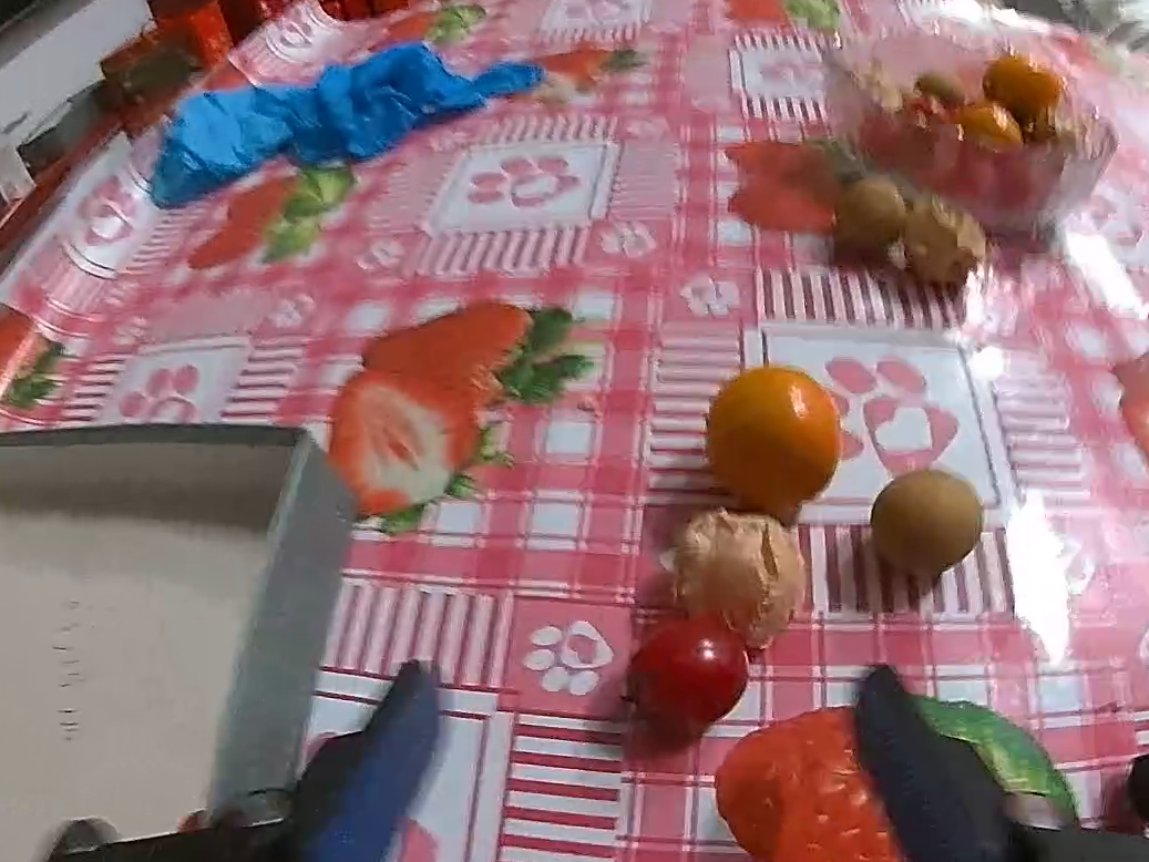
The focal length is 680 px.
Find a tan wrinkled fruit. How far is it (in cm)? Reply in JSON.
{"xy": [739, 577], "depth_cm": 14.1}
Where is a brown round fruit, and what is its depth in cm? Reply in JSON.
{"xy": [925, 522], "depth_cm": 14.6}
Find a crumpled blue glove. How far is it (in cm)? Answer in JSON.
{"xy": [327, 112], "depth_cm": 30.1}
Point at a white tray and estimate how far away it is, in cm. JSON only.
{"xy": [83, 577], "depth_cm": 16.8}
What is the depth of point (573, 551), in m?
0.170
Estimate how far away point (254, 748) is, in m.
0.123
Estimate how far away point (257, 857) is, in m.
0.062
